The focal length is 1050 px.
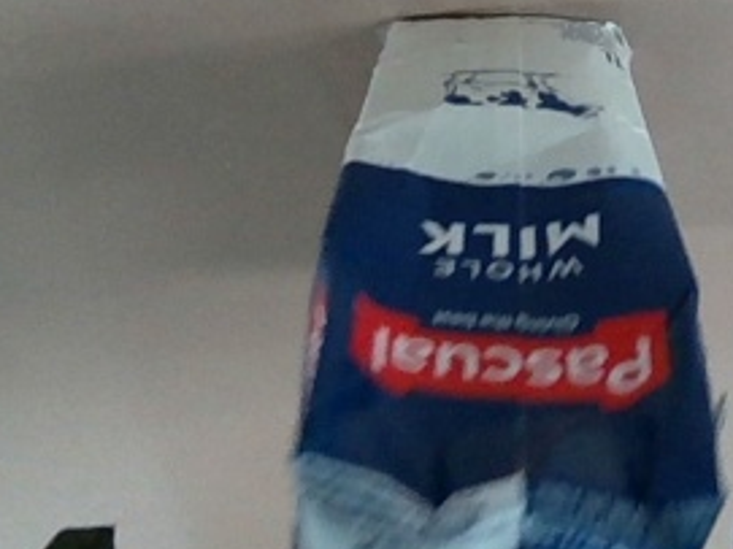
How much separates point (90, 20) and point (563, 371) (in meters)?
0.220

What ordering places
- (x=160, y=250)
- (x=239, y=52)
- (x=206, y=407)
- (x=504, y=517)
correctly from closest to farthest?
(x=504, y=517) < (x=239, y=52) < (x=160, y=250) < (x=206, y=407)

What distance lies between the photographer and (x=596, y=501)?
16.2cm

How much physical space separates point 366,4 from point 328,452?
7.07 inches

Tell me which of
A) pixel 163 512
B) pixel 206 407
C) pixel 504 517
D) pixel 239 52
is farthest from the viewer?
pixel 163 512

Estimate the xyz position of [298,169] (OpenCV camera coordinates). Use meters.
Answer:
(-0.022, -0.036, 0.358)

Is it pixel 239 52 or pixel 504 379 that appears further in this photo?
pixel 239 52

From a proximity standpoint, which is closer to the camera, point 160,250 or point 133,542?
point 160,250

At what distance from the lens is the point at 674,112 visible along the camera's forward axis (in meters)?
0.323

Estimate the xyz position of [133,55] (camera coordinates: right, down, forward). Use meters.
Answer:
(-0.074, -0.071, 0.340)

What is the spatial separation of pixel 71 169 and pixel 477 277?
0.720 feet

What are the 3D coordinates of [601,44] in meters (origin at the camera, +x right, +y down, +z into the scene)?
(0.067, -0.065, 0.287)

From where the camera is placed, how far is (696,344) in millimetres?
182

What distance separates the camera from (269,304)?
1.299 ft

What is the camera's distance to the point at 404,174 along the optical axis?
0.217m

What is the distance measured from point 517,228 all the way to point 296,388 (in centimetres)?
23.5

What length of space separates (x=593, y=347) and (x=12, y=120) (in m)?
0.250

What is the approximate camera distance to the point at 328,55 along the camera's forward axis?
33.0cm

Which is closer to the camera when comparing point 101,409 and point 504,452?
point 504,452

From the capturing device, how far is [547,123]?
0.228 meters

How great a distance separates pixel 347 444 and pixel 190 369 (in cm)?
25.4

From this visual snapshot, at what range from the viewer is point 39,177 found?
375mm

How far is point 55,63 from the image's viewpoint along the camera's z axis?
34.6 cm
